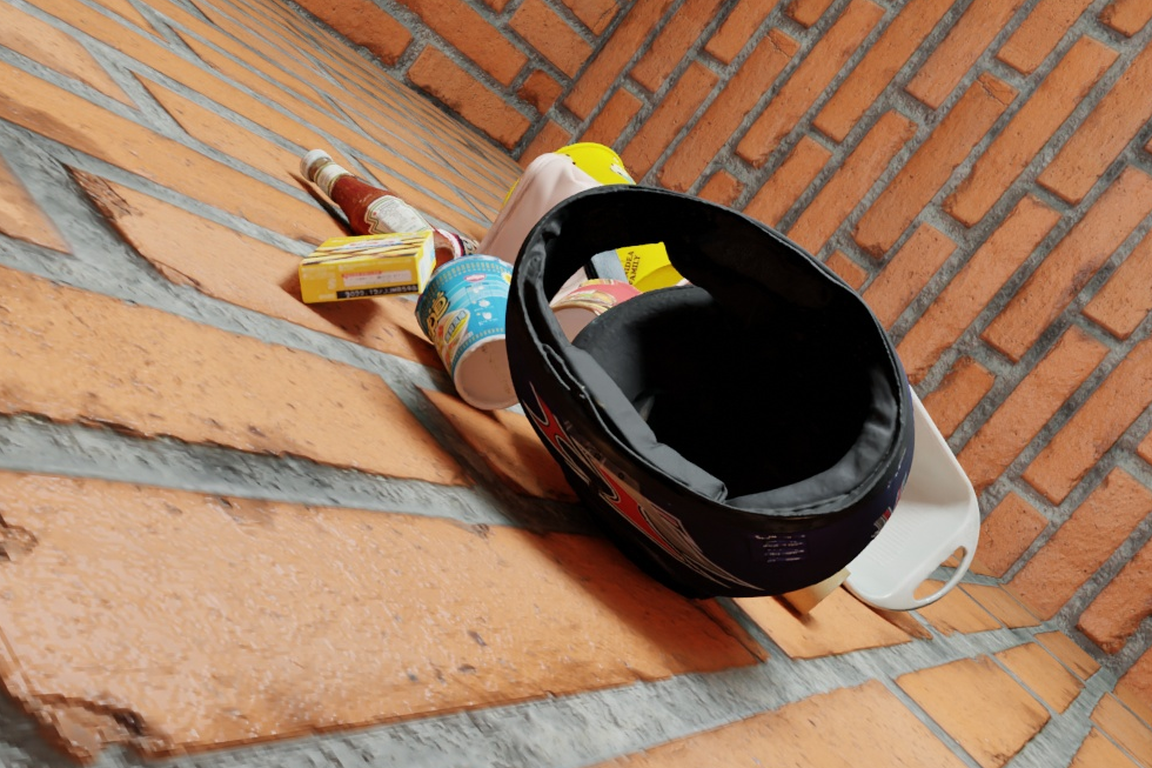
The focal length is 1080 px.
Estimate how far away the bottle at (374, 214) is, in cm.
108.0
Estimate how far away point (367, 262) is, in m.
0.826
